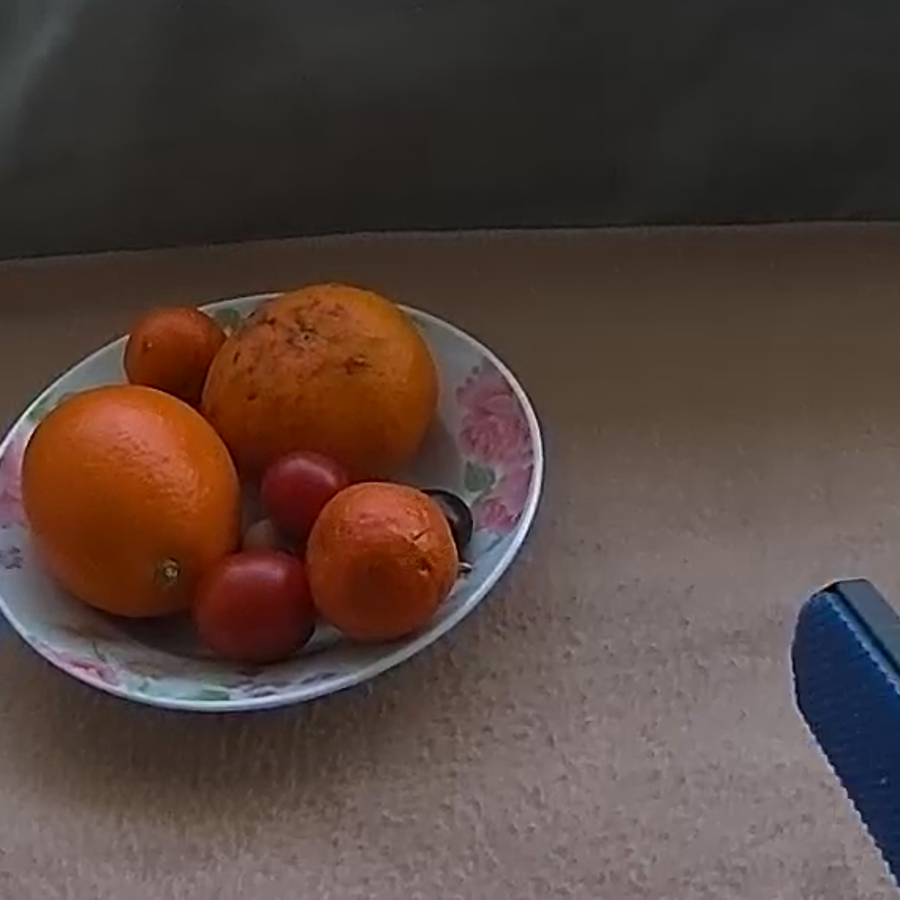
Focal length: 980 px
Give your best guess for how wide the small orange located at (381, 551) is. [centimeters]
approximately 3.7 cm

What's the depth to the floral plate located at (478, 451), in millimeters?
approximately 305 mm

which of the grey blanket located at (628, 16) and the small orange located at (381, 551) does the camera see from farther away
the grey blanket

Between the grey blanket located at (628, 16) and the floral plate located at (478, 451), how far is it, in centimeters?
approximately 17.8 cm

